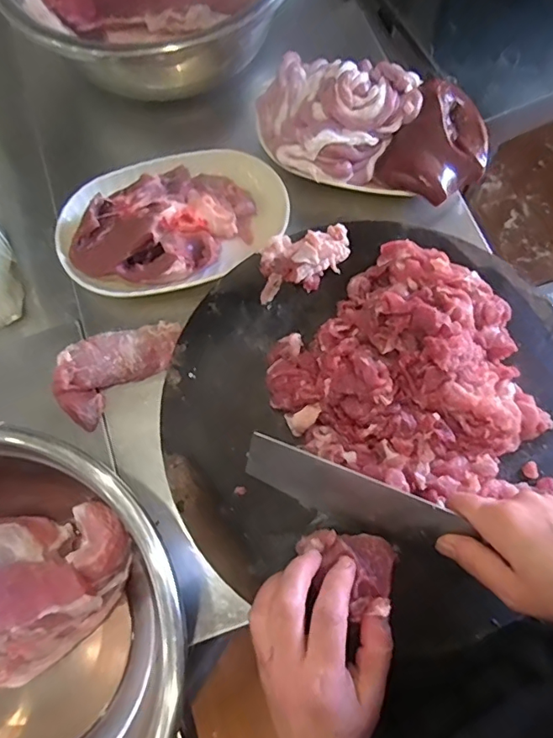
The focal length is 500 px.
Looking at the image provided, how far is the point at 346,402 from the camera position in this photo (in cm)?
37.4

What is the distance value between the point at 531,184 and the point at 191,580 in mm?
1430

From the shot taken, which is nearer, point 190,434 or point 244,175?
point 190,434

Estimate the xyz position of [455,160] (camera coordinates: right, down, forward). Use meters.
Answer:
(0.168, -0.195, 0.470)

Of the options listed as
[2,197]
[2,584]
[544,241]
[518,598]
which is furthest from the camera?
[544,241]

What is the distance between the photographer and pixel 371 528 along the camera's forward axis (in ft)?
1.22

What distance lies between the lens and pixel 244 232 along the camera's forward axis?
49.4 centimetres

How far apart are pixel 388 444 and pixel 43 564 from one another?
0.26 m

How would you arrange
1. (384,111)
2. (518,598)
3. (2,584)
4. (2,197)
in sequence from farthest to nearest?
(2,197), (384,111), (2,584), (518,598)

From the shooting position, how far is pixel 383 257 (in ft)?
1.41

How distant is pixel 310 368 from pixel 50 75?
1.477 ft

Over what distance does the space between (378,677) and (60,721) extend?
25.5cm

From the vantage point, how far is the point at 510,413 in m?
0.37

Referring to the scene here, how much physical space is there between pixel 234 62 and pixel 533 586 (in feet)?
1.80

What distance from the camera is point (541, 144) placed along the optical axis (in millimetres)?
1382

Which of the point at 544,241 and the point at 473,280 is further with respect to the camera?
the point at 544,241

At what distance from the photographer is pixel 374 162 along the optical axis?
19.39 inches

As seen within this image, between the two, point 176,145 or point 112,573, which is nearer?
point 112,573

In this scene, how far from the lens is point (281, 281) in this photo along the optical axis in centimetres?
44.0

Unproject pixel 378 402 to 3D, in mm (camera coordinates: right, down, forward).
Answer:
(74, 24, 363)

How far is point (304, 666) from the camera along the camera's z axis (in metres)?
0.30

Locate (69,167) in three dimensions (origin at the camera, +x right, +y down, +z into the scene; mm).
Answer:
(-279, -271, 678)

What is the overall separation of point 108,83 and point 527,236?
1.18 meters
